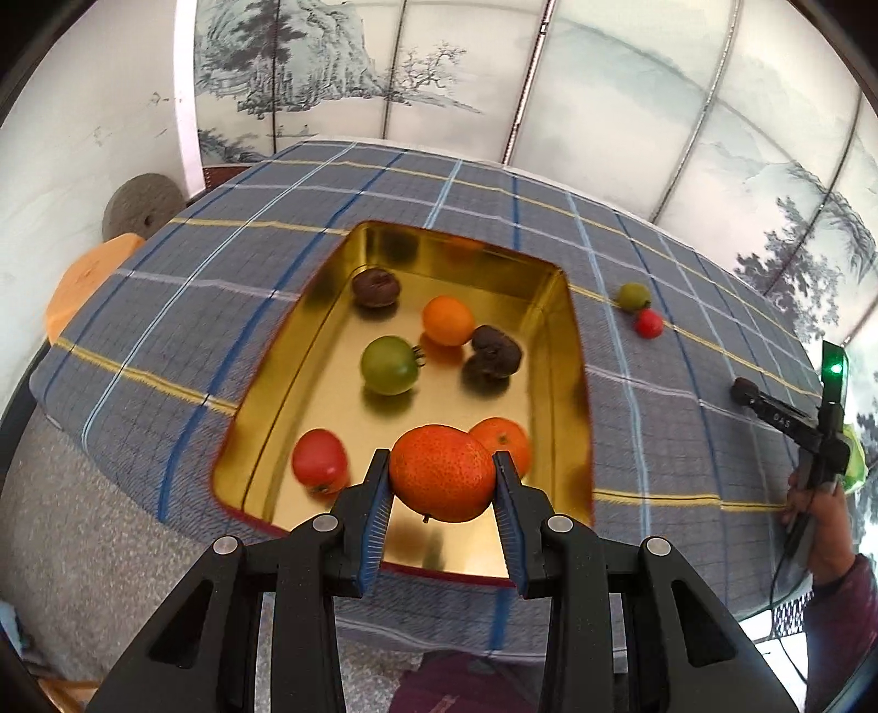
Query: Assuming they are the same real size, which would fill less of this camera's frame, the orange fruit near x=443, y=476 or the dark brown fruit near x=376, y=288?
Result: the dark brown fruit
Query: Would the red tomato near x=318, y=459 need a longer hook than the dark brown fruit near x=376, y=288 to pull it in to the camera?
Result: no
